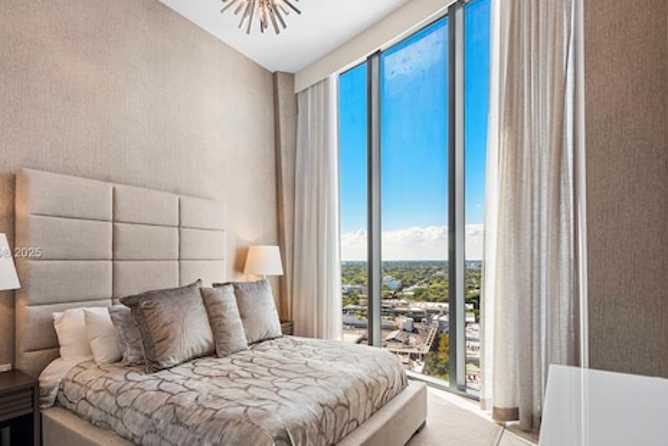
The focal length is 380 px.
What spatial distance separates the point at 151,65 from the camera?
3242 mm

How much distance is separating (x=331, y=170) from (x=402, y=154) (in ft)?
2.63

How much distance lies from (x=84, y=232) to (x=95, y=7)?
172 cm

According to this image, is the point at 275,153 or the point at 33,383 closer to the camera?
the point at 33,383

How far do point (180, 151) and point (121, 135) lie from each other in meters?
0.54

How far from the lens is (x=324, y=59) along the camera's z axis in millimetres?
4249

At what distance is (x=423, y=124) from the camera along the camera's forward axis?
361 cm

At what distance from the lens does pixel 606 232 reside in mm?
1578

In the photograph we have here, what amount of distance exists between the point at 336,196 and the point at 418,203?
0.95 m

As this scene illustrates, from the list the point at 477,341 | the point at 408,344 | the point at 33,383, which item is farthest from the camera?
the point at 408,344

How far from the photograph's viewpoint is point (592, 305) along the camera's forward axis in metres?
1.60

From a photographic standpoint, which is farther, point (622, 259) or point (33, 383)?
point (33, 383)

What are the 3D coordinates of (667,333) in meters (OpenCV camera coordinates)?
(1.27, 0.43, 1.46)

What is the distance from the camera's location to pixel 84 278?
2480 mm

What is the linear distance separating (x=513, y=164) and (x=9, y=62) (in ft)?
11.0

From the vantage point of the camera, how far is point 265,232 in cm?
438

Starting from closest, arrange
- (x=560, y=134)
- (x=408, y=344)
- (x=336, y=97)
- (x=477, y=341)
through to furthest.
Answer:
(x=560, y=134)
(x=477, y=341)
(x=408, y=344)
(x=336, y=97)

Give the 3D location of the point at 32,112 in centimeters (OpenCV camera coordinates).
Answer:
(-198, -71, 244)

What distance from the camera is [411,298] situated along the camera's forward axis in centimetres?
359

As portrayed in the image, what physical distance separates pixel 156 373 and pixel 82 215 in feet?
4.16

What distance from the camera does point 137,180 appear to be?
304cm

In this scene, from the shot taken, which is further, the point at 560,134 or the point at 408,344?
the point at 408,344

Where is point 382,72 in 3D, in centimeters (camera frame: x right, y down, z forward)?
(48, -151, 399)
